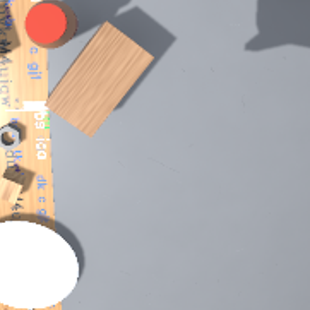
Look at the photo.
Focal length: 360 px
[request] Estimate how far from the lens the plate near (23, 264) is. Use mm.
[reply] 433 mm
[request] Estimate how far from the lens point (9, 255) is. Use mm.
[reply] 425 mm
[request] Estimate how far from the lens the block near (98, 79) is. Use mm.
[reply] 312 mm
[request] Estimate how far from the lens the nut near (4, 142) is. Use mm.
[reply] 369 mm
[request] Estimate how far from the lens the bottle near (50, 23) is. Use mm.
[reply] 240 mm
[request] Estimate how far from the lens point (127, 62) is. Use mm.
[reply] 312 mm
